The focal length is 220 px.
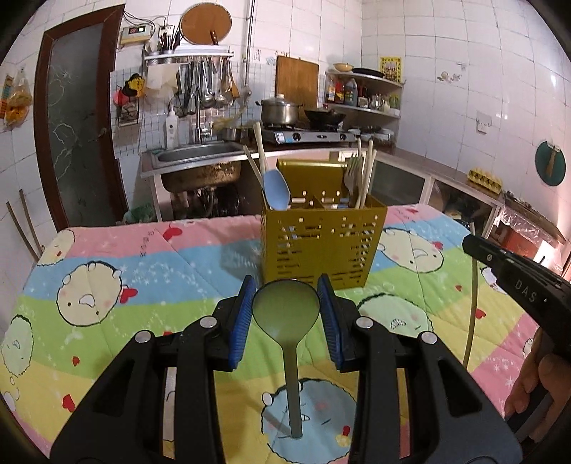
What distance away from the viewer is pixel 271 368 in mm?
199

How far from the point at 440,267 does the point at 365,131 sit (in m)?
1.991

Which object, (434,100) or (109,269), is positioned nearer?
(109,269)

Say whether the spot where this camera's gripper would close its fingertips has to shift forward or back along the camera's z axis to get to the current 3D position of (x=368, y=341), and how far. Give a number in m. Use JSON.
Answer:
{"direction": "back", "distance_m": 0.061}

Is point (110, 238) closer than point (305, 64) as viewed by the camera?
Yes

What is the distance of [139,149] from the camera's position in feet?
3.773

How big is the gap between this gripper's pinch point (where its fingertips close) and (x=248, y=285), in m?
0.024

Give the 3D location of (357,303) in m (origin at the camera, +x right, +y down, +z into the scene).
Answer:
(0.098, 0.104, 0.279)

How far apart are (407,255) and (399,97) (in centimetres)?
201.5

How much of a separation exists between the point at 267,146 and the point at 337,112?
0.642 metres

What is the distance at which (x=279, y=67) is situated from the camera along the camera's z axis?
1407mm

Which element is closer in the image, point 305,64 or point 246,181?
point 246,181

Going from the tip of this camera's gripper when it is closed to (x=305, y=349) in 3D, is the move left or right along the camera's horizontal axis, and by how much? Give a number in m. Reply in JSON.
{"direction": "right", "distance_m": 0.023}

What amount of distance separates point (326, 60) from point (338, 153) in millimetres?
1080

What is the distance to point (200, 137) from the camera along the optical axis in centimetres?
131.7

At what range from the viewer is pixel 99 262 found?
11.39 inches

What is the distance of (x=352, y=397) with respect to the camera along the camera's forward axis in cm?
16.7

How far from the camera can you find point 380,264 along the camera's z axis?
1.161 feet

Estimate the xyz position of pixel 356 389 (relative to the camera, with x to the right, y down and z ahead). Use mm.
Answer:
(74, 168, 174)

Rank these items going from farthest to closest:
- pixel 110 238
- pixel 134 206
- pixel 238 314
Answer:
1. pixel 134 206
2. pixel 110 238
3. pixel 238 314

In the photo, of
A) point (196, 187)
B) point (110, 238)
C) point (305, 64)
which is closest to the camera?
point (110, 238)

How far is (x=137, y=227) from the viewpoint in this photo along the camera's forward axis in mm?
397

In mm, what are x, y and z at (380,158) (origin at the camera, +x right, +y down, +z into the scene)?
(713, -516, 1498)

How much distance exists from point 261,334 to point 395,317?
0.179 metres

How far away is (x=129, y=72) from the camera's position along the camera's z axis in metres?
0.844

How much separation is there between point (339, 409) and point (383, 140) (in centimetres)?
201.1

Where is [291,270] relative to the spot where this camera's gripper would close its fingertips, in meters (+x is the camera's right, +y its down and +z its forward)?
(0.008, 0.020, 0.143)
